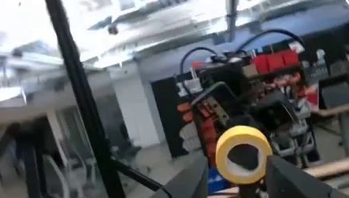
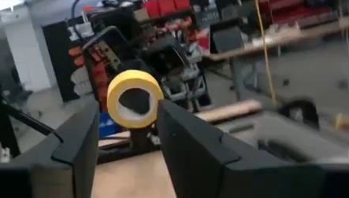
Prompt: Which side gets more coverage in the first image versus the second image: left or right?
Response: Left

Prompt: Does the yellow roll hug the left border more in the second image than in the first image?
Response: Yes

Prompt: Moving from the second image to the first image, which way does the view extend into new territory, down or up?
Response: Up

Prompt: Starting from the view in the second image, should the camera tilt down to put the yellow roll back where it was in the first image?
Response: No

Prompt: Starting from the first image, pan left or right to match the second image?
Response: Right

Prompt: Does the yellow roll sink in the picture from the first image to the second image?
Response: No

